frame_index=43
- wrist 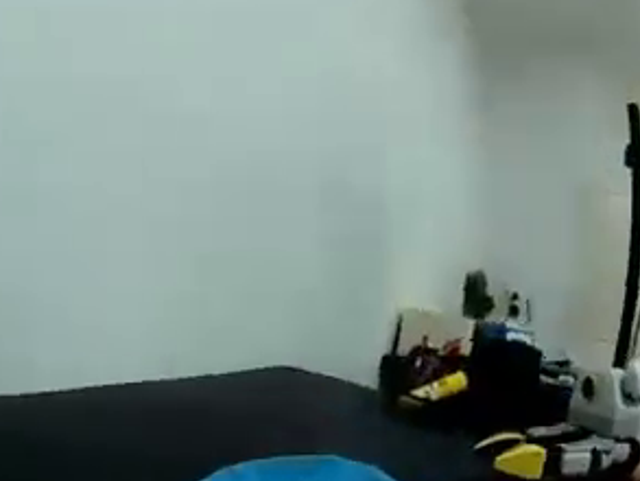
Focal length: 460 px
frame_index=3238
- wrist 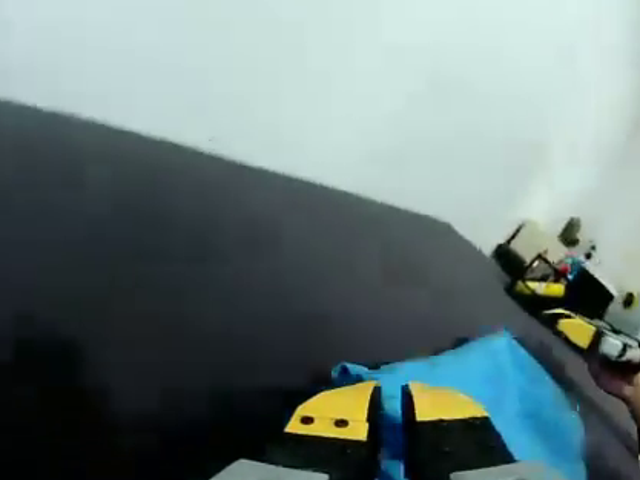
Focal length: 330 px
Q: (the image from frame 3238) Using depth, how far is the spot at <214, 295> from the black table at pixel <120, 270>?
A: About 6.8 centimetres
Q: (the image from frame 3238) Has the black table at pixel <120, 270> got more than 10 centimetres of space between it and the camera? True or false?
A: True
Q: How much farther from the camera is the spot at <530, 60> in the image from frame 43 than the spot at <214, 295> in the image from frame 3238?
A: 211.5 centimetres
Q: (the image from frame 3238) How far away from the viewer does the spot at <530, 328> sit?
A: About 45.9 centimetres
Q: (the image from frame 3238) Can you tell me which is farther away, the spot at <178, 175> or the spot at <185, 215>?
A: The spot at <178, 175>
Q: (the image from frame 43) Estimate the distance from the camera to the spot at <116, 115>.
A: About 53.0 centimetres
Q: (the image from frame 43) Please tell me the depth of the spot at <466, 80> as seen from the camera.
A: About 204.8 centimetres
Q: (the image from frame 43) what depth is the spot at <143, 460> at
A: About 33.7 centimetres
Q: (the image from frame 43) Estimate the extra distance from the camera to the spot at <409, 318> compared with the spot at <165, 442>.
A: About 103.8 centimetres
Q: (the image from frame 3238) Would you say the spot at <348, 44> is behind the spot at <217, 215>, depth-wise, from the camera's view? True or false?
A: True
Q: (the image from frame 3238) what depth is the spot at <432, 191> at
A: About 72.0 centimetres
